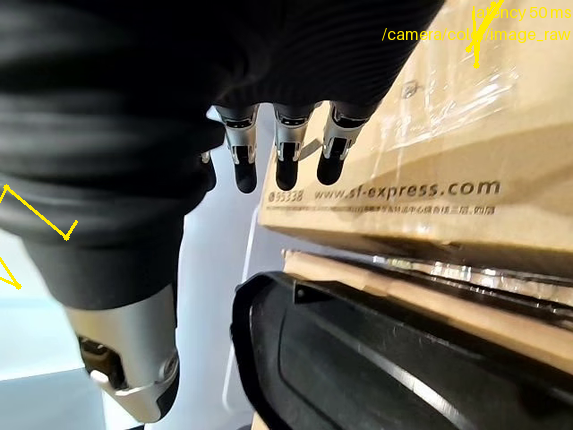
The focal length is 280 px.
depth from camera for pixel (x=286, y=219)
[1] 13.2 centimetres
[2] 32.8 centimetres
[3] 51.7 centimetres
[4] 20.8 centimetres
4
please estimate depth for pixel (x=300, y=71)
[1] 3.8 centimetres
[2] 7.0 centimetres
2
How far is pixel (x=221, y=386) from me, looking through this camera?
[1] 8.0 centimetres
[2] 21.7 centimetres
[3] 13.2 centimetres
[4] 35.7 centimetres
4
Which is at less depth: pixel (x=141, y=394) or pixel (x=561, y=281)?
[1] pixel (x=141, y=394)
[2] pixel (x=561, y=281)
1
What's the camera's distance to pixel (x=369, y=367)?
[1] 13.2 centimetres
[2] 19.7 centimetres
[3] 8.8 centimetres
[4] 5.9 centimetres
2
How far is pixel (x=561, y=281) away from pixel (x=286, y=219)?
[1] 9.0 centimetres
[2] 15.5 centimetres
2
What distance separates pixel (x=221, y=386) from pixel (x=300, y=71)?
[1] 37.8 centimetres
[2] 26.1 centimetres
1
